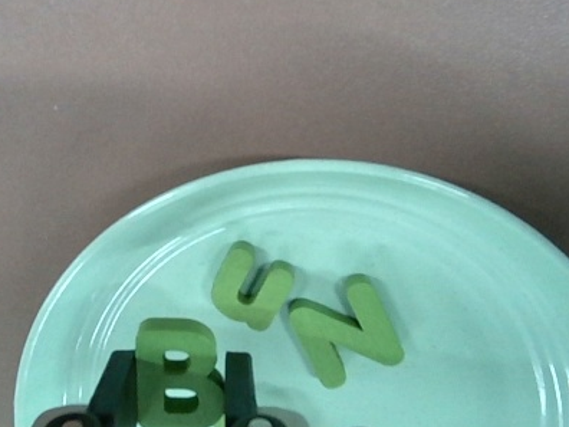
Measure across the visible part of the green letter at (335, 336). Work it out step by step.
Physical size ≈ 2.8 cm
Endpoints: (305, 349), (386, 315)
Size in the image = √((386 − 305)² + (349 − 315)²) = 88 px
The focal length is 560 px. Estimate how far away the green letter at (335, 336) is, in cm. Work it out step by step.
Depth = focal length × physical size ÷ size in the image = 560 × 2.8 ÷ 88 = 17.8 cm
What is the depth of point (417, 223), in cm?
16.8
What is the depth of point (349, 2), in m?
0.17
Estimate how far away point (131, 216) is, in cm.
16.0
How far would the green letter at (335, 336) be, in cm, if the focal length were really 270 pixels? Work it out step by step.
Depth = focal length × physical size ÷ size in the image = 270 × 2.8 ÷ 88 = 8.6 cm
